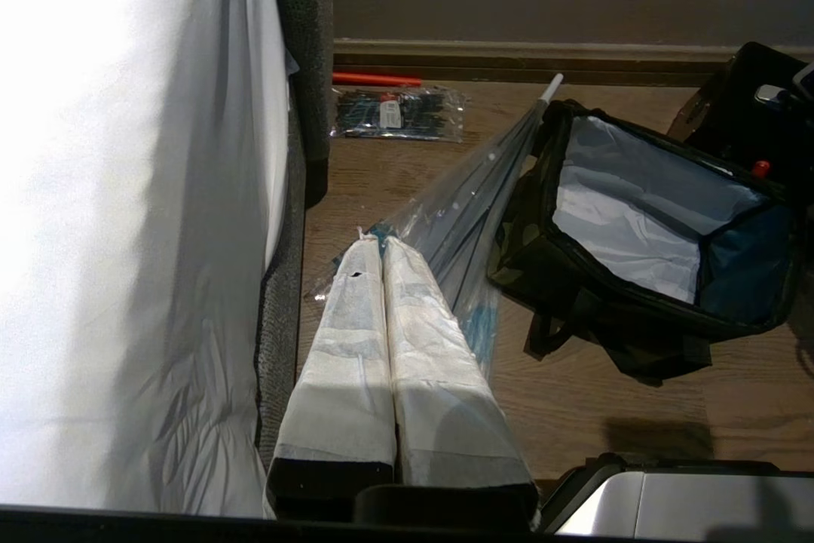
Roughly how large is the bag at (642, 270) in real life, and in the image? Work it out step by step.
Real size ~ 29.3 cm
Opposite edges: (610, 355), (690, 147)
Size in the image = sqrt((690 - 610)**2 + (355 - 147)**2) = 223 px
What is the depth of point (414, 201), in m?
0.734
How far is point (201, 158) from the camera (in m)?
0.215
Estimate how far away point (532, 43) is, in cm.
76.5
